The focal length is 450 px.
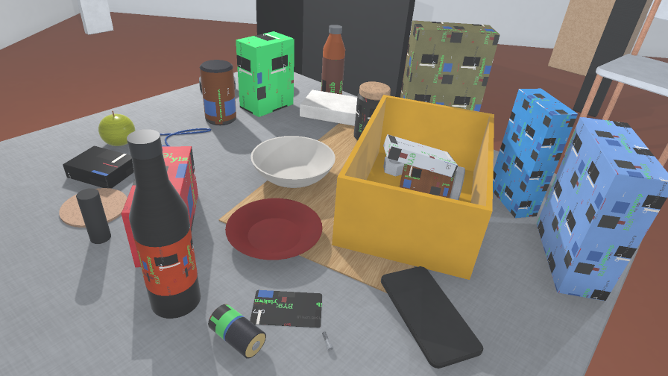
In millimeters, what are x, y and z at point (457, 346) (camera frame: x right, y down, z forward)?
(143, 184, 522)

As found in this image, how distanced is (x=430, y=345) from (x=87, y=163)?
619 mm

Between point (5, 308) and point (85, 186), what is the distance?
256 millimetres

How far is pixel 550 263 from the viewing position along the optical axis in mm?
655

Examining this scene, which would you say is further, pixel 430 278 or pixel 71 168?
pixel 71 168

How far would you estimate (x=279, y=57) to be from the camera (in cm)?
97.0

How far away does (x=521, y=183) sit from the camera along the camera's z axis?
72.6 cm

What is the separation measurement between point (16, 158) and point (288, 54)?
1.828ft

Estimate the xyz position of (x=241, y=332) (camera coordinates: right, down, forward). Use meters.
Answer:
(-0.102, 0.158, 0.494)

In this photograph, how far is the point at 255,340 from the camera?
1.622 feet

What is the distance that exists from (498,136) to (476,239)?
79.36 inches

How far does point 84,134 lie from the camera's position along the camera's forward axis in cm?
88.8

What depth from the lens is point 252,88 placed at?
3.190 ft

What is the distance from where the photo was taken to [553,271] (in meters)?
0.639

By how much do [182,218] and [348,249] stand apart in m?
0.262

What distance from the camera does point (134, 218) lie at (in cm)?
46.5

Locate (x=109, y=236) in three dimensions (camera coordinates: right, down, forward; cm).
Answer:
(-32.2, 7.0, 64.6)

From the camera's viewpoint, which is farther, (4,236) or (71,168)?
(71,168)

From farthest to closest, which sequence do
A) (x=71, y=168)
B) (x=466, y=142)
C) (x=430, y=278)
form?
(x=466, y=142) → (x=71, y=168) → (x=430, y=278)

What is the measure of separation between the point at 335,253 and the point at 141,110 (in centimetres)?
60.8

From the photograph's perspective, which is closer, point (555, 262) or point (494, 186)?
point (555, 262)

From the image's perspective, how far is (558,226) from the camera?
0.646 metres

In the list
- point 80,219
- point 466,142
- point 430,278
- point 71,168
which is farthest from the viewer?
point 466,142
